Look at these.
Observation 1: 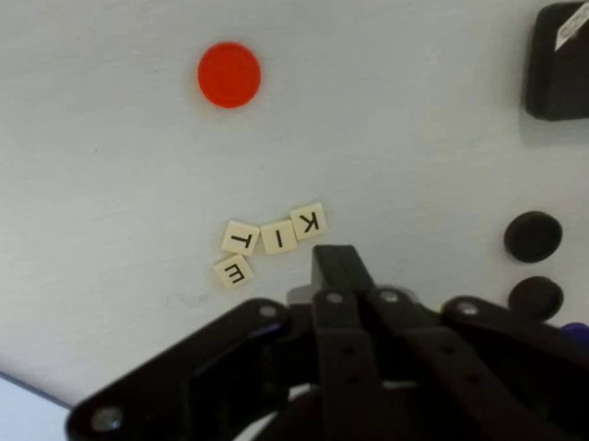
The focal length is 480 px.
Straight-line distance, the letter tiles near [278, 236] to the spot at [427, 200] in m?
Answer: approximately 0.089 m
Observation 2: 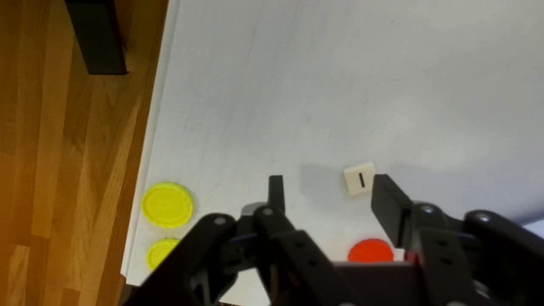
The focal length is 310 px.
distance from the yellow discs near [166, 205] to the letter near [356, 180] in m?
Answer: approximately 0.122 m
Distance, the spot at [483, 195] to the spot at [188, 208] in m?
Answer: approximately 0.199 m
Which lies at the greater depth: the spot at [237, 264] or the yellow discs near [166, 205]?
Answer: the yellow discs near [166, 205]
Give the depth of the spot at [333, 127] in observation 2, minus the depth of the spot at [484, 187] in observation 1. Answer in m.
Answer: -0.102 m
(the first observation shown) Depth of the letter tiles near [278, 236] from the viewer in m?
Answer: approximately 0.283 m
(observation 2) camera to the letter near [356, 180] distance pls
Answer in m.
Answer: approximately 0.203 m
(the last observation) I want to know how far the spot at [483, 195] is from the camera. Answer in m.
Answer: approximately 0.215 m
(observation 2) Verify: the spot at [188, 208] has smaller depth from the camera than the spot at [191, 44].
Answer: no
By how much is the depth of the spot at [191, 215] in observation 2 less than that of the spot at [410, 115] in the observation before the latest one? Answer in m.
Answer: 0.059 m
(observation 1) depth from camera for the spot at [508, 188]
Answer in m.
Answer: approximately 0.290 m
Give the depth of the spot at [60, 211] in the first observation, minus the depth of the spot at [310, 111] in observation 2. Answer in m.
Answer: 0.082 m
